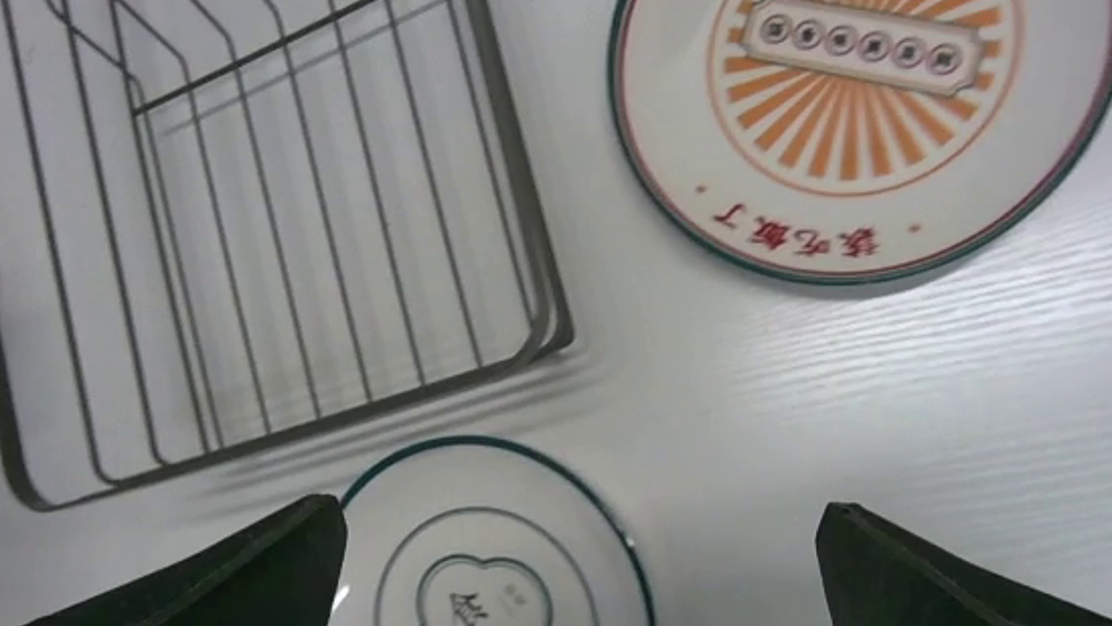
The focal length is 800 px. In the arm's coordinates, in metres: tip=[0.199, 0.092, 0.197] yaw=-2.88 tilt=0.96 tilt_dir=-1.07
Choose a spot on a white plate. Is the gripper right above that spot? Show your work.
White plate: pixel (853, 94)
Going straight down, the gripper lands at: (734, 484)
Gap right in the picture ≈ 0.054 m
Gap up in the picture ≈ 0.164 m
Picture right, in the arm's axes = (cos(yaw), sin(yaw)) = (cos(-2.88), sin(-2.88)) = (-0.966, -0.259)
Picture up, in the arm's axes = (-sin(yaw), cos(yaw)) = (0.259, -0.966)
Move = gap right · picture right + gap up · picture up = 0.054 · (-0.966, -0.259) + 0.164 · (0.259, -0.966) = (-0.010, -0.172) m
Target = tip + move = (0.199, 0.092) + (-0.010, -0.172) = (0.189, -0.080) m
Distance to move = √((-0.010)² + (-0.172)²) = 0.172 m
Lined up (within 0.02 m)? 0.172 ≥ 0.02, so no
